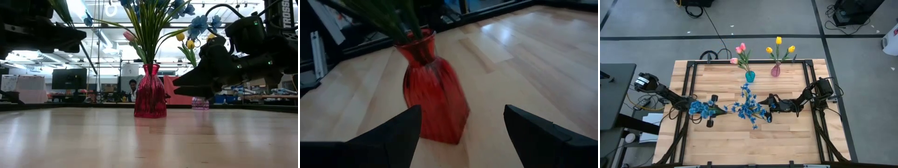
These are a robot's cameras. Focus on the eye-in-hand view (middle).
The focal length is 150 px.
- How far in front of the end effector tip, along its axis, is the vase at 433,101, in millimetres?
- 30 mm
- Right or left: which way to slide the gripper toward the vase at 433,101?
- left
